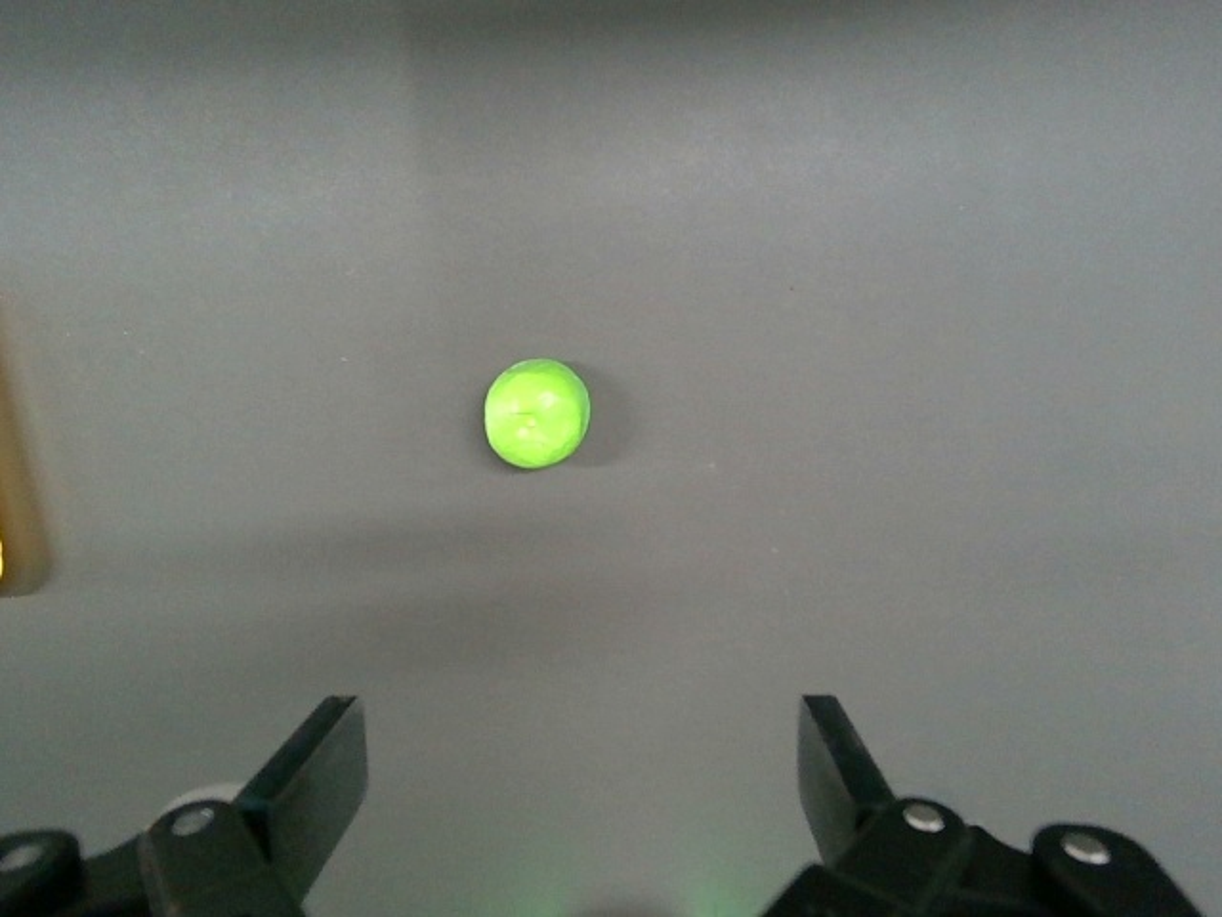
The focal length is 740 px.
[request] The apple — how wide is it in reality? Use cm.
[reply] 7.5
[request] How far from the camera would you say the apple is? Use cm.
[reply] 50.0
